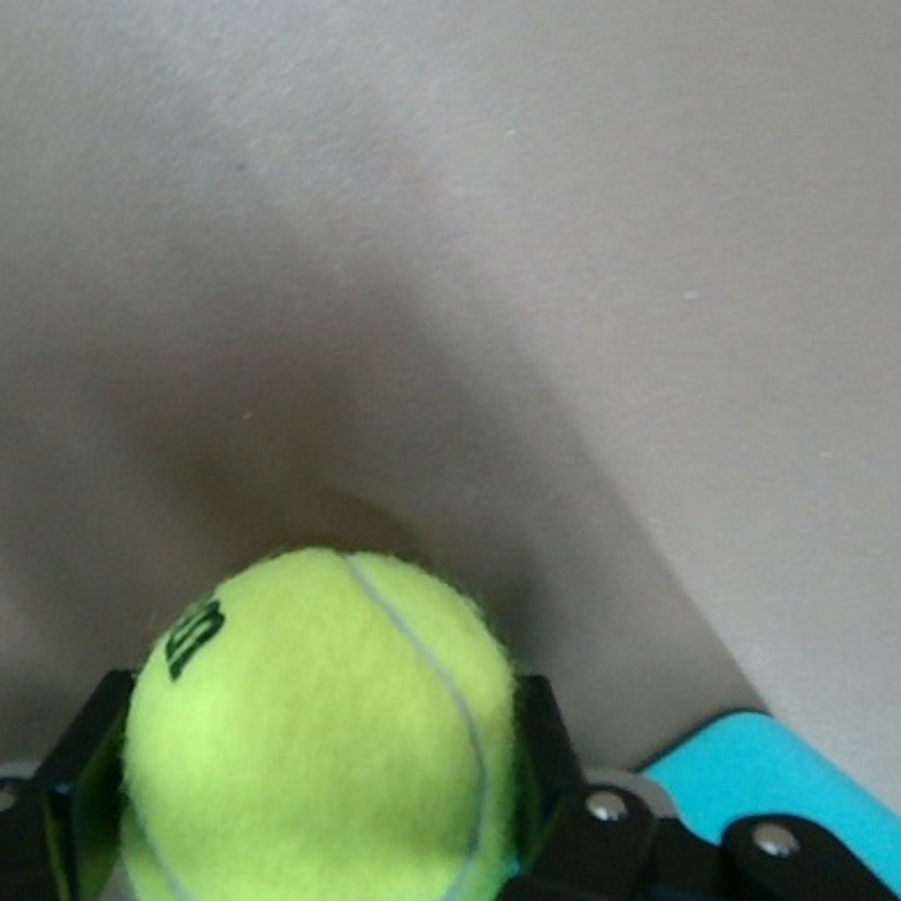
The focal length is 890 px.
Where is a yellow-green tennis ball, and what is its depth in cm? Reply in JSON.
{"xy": [322, 718], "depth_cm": 13.0}
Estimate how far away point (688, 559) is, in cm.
18.8
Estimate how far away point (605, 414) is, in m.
0.18
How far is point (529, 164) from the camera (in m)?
0.17
